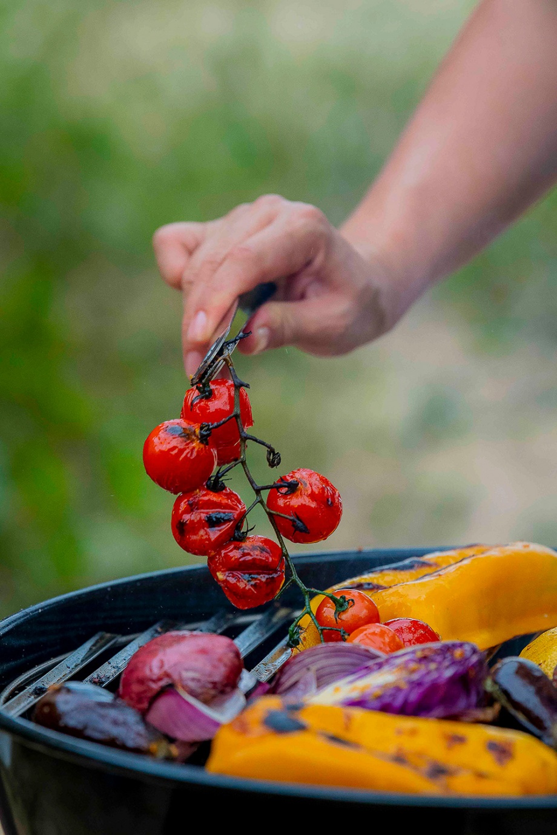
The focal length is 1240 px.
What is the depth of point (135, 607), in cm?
64.3
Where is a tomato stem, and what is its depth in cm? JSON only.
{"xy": [292, 518], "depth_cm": 52.8}
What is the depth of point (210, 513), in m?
0.53
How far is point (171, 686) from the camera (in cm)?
45.7
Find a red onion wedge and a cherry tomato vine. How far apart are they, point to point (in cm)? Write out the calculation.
Red onion wedge: at (321, 668), depth ≈ 47.0 cm
Cherry tomato vine: at (229, 509), depth ≈ 53.1 cm
Gap in the image plane ≈ 6.7 cm
Depth gap = 53.1 − 47.0 = 6.1 cm
Distance = √(gap in the image plane² + depth gap²) = √(6.7² + 6.1²) = 9.1 cm
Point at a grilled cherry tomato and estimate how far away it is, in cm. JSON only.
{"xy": [216, 414], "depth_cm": 53.5}
